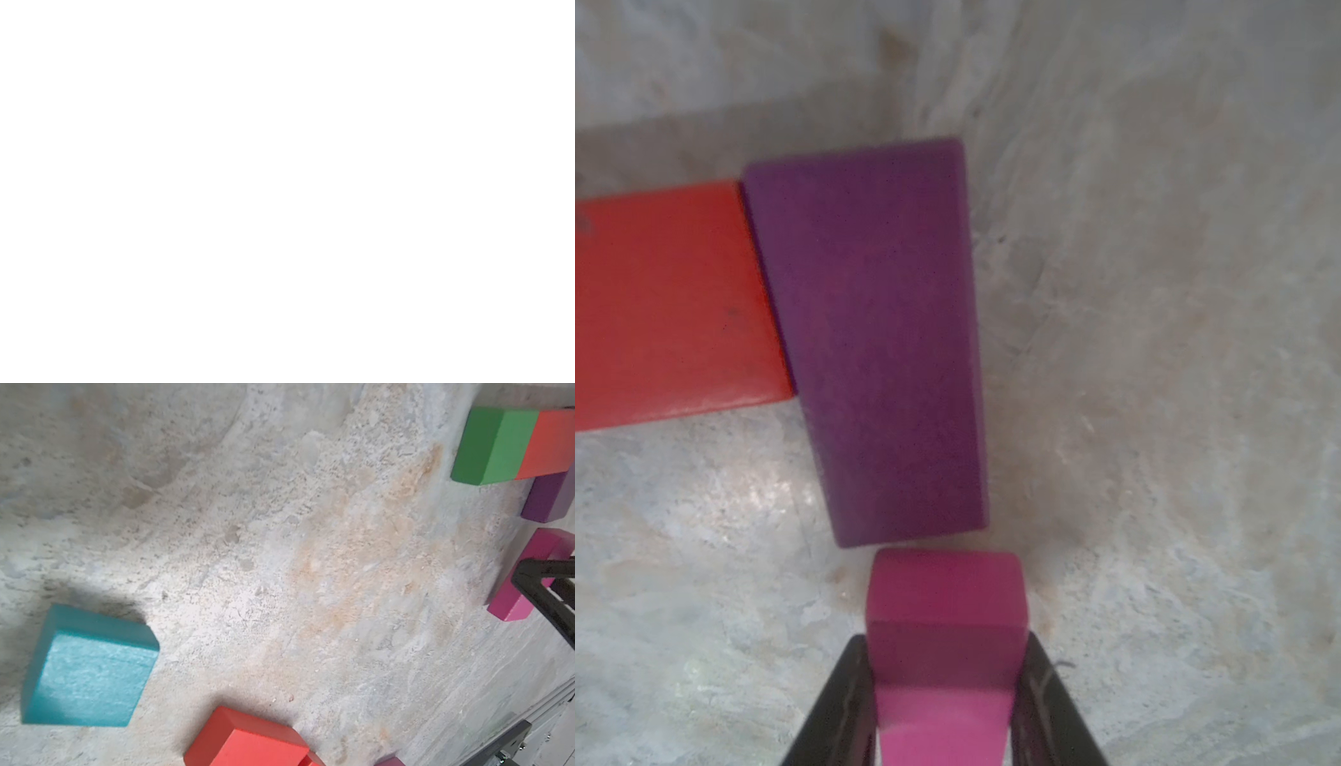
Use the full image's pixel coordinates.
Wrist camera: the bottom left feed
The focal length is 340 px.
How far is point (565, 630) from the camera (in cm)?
20.7
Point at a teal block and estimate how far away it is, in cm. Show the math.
Position in the image: (89, 668)
Opposite edges: (76, 725), (104, 616)
Apparent size = √((104 - 76)² + (725 - 616)²) = 113 px
True size ≈ 3.1 cm
Depth = focal length × true size / apparent size = 340 × 3.1 / 113 = 9.3 cm
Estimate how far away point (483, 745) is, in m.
0.433
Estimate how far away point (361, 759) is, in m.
0.255
